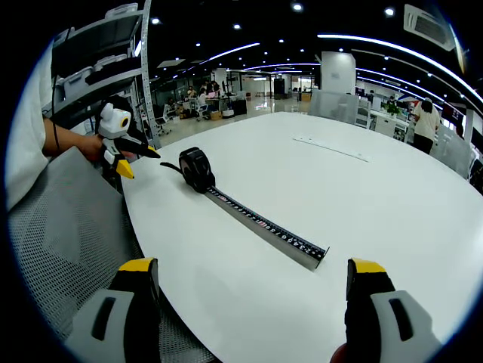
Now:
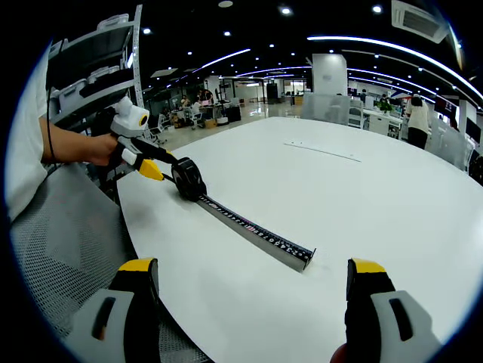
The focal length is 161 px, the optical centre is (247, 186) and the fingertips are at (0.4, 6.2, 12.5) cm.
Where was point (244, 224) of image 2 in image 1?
[255, 219]
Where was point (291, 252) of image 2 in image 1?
[304, 250]
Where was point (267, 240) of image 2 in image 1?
[280, 237]
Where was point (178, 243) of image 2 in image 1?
[185, 235]
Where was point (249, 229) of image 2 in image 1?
[260, 224]
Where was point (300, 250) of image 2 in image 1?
[313, 248]
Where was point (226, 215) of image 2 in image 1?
[236, 208]
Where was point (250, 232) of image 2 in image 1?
[262, 228]
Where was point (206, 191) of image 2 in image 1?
[214, 183]
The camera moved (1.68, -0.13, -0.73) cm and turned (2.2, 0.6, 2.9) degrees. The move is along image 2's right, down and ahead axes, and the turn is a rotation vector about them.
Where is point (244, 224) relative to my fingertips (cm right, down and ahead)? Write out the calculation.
In image 1: (255, 219)
Lens distortion: too large to triangulate
Depth by eye ~ 24.7 cm
Right of the camera ~ -0.6 cm
Down from the camera ~ 6.1 cm
From the fingertips = (right, down, depth) - fingertips = (-0.6, 6.1, 24.7) - (0.4, 6.2, 12.5) = (-1.0, -0.1, 12.2) cm
Between the fingers? no
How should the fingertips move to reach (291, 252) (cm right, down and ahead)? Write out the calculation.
In image 1: (304, 250)
Lens distortion: too large to triangulate
Depth by eye ~ 18.8 cm
Right of the camera ~ 5.6 cm
Down from the camera ~ 8.4 cm
From the fingertips = (right, down, depth) - fingertips = (5.6, 8.4, 18.8) - (0.4, 6.2, 12.5) = (5.2, 2.2, 6.3) cm
Between the fingers? no
